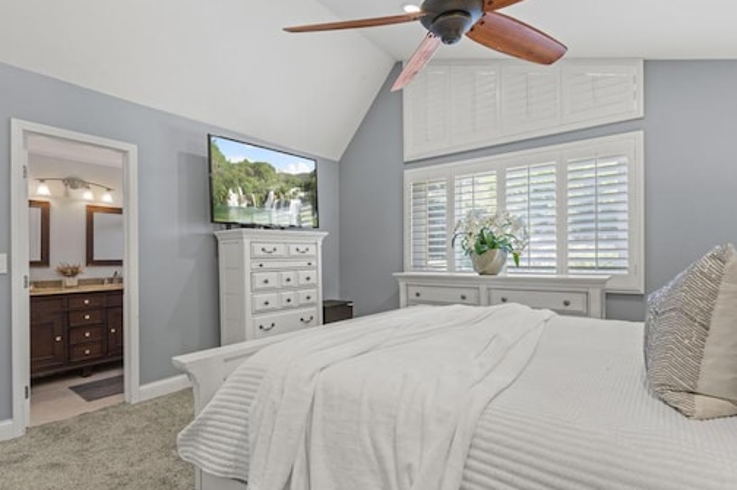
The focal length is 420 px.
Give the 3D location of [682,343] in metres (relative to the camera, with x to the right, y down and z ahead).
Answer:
(0.77, 0.24, 1.11)

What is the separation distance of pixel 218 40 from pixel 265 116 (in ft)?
3.11

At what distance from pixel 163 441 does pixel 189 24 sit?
285 cm

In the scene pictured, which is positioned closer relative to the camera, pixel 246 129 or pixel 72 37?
pixel 72 37

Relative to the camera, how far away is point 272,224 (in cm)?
408

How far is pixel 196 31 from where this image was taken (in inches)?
122

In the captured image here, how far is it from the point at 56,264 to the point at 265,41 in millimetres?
3334

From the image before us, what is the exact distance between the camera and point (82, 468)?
2.07 m

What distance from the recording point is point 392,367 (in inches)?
48.8

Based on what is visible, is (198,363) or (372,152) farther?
(372,152)

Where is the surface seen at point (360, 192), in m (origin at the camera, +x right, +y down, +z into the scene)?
(-0.12, -0.63, 5.10)

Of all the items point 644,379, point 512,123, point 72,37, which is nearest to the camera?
point 644,379

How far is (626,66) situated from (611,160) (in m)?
0.73

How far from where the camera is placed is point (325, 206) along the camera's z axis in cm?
511

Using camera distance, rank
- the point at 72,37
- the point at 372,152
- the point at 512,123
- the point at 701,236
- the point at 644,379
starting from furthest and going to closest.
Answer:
the point at 372,152
the point at 512,123
the point at 701,236
the point at 72,37
the point at 644,379

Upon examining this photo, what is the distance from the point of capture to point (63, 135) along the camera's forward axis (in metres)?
2.78

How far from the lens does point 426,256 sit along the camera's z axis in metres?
4.55

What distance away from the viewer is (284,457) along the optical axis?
1.13m

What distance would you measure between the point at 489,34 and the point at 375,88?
2.83 m

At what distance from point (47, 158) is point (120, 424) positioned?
3338mm

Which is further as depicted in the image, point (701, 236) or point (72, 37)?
point (701, 236)

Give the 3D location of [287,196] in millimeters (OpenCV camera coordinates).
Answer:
(-837, -485, 4236)

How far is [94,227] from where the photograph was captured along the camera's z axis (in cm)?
473
